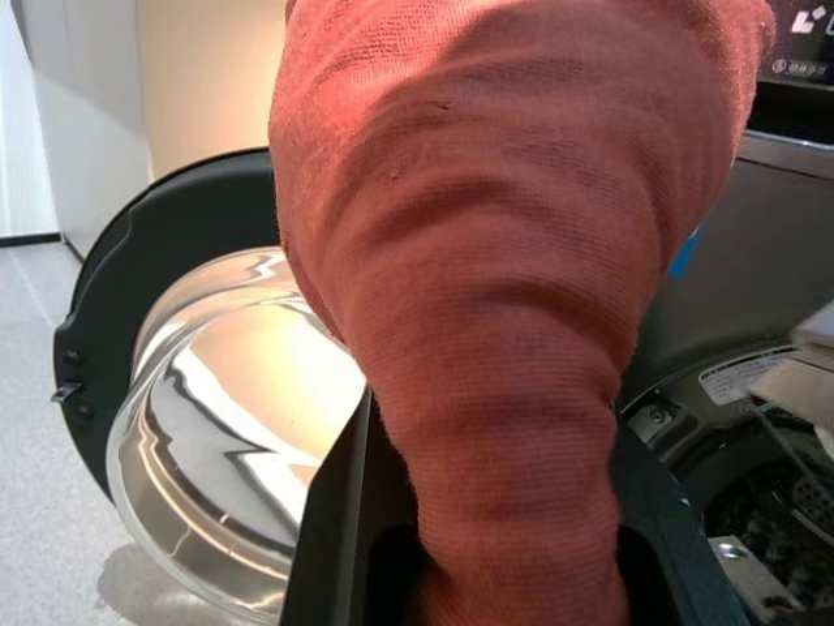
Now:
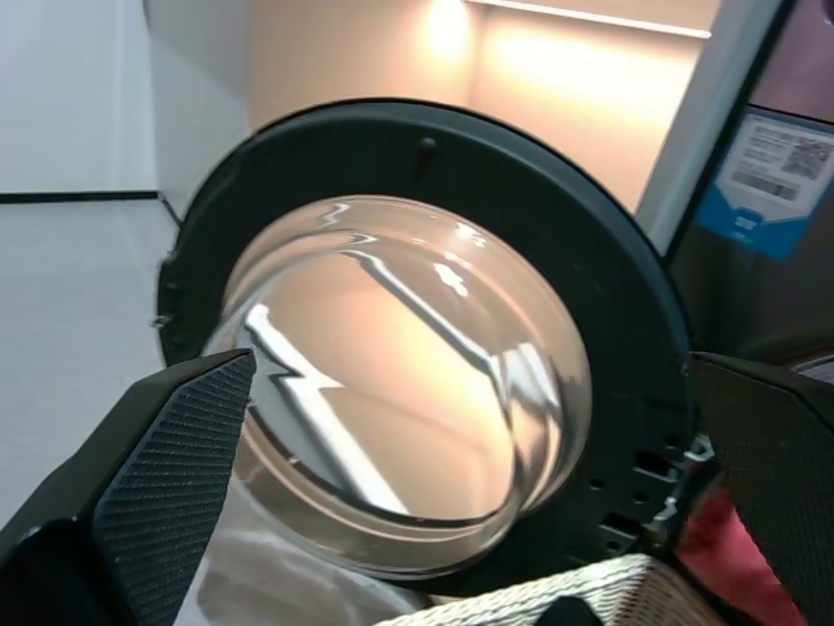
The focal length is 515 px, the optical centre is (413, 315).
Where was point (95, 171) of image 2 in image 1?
out of view
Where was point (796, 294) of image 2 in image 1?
[695, 308]
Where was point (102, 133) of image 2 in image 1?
out of view
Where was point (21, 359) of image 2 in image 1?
out of view
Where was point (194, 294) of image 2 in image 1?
[98, 360]
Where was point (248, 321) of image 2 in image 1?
[158, 388]
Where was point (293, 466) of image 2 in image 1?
[226, 526]
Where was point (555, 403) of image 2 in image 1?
hidden
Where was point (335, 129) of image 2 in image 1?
[233, 182]
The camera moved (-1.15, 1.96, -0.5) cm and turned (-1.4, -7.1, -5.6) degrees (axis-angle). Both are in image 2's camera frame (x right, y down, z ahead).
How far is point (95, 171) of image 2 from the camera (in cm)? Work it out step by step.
Same point in image 1: out of view, so can't triangulate
Estimated depth ≈ 146.2 cm
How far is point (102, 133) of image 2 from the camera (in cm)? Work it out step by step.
Same point in image 1: out of view, so can't triangulate
Estimated depth ≈ 140.9 cm
